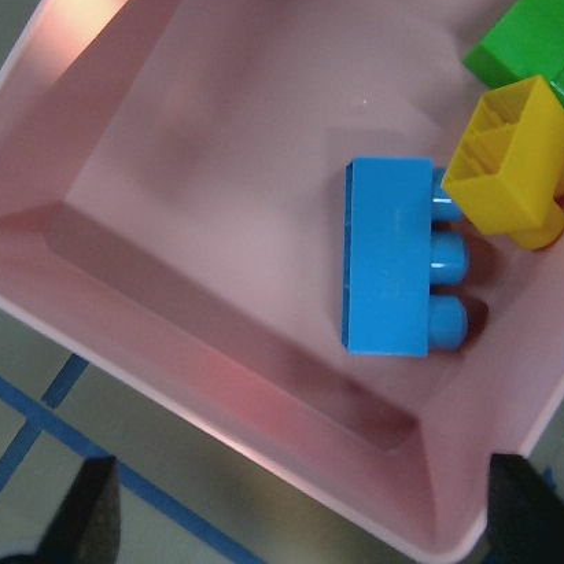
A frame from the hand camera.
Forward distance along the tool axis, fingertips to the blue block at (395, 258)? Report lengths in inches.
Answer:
6.3 inches
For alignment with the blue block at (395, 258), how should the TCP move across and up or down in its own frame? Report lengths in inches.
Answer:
2.2 inches right, 1.2 inches up
